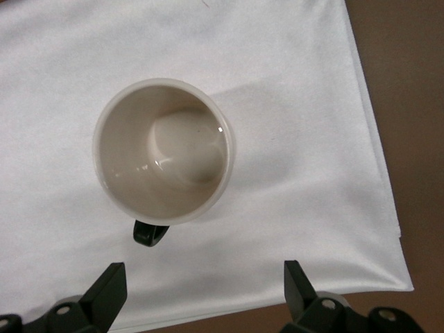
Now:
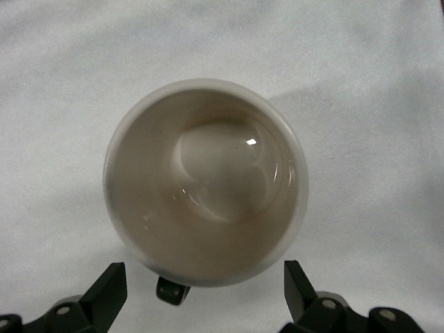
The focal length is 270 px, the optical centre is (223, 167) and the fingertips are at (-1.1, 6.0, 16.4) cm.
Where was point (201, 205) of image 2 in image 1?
[171, 176]
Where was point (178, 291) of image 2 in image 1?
[149, 235]
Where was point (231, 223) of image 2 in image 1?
[196, 190]
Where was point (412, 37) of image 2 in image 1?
[327, 45]
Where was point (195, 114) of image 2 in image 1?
[164, 104]
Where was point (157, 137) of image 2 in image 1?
[133, 123]
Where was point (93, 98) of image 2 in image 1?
[82, 91]
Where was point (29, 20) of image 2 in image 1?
[27, 26]
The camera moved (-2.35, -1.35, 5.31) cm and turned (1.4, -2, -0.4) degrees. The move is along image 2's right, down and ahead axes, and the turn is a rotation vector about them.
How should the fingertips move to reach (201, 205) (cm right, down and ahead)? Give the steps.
Same point in image 1: (171, 176)
Lens distortion: small
Without the rotation = (171, 176) rotated by (-1.4, 2, 0.4) degrees = (181, 182)
Shift in y = 182 - 205 = -23 px
Pixels from centre = 182 - 167 = 15 px
Depth = (focal length * move down - pixels from centre * move ahead) / shift = (270 * (-1.35) - 15 * 5.31) / (-23) = (-364.5 - 79.65) / (-23) = -444.15 / (-23) = 19.3 cm
Right of the camera = (x - centre x) * depth / focal length = (201 - 223) * 19.3 / 270 = -1.6 cm
Down from the camera = (y - centre y) * depth / focal length = (205 - 167) * 19.3 / 270 = 2.7 cm
From the fingertips = (right, down, depth) - fingertips = (-1.6, 2.7, 19.3) - (-1.1, 6.0, 16.4) = (-0.5, -3.3, 2.9) cm
Is that point where the fingertips would close? no
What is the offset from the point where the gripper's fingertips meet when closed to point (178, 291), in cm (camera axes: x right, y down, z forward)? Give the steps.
Same point in image 1: (149, 235)
Lens distortion: small
Without the rotation = (149, 235) rotated by (-1.4, 2, 0.4) degrees = (158, 241)
Shift in y = 241 - 291 = -50 px
Pixels from centre = 241 - 167 = 74 px
Depth = (focal length * move down - pixels from centre * move ahead) / shift = (270 * (-1.35) - 74 * 5.31) / (-50) = (-364.5 - 392.94) / (-50) = -757.44 / (-50) = 15.1 cm
Right of the camera = (x - centre x) * depth / focal length = (178 - 223) * 15.1 / 270 = -2.5 cm
Down from the camera = (y - centre y) * depth / focal length = (291 - 167) * 15.1 / 270 = 6.9 cm
From the fingertips = (right, down, depth) - fingertips = (-2.5, 6.9, 15.1) - (-1.1, 6.0, 16.4) = (-1.4, 0.9, -1.3) cm
Is that point where the fingertips would close? yes
